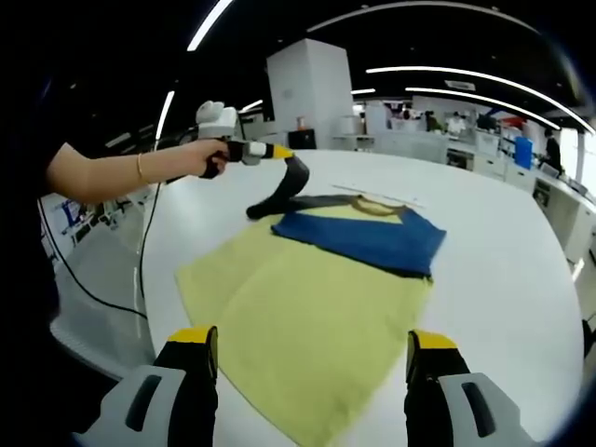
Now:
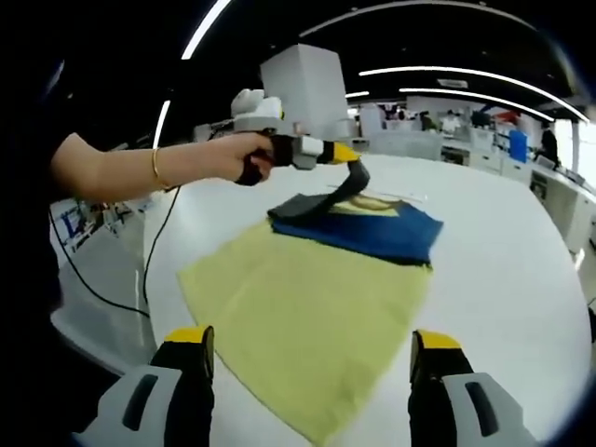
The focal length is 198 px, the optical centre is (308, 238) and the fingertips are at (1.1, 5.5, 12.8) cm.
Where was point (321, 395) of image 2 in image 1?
[317, 406]
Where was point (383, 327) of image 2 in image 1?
[379, 340]
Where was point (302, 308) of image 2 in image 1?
[299, 317]
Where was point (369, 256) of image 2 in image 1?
[369, 266]
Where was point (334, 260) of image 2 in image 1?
[334, 267]
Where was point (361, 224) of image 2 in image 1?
[362, 230]
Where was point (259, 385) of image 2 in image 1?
[256, 392]
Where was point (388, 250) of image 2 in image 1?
[389, 260]
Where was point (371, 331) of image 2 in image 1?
[368, 344]
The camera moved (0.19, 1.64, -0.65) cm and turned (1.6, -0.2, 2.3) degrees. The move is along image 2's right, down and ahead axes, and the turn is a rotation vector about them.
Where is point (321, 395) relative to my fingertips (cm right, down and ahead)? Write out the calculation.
Match in image 1: (317, 406)
Lens distortion: too large to triangulate
Estimated depth ≈ 12.6 cm
Right of the camera ≈ 1.2 cm
Down from the camera ≈ 13.1 cm
From the fingertips = (right, down, depth) − fingertips = (1.2, 13.1, 12.6) − (1.1, 5.5, 12.8) = (0.1, 7.6, -0.2) cm
Between the fingers? no
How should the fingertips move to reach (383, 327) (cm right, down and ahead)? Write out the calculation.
Match in image 1: (379, 340)
Lens distortion: too large to triangulate
Estimated depth ≈ 17.5 cm
Right of the camera ≈ 7.6 cm
Down from the camera ≈ 9.0 cm
From the fingertips = (right, down, depth) − fingertips = (7.6, 9.0, 17.5) − (1.1, 5.5, 12.8) = (6.5, 3.5, 4.7) cm
Between the fingers? no
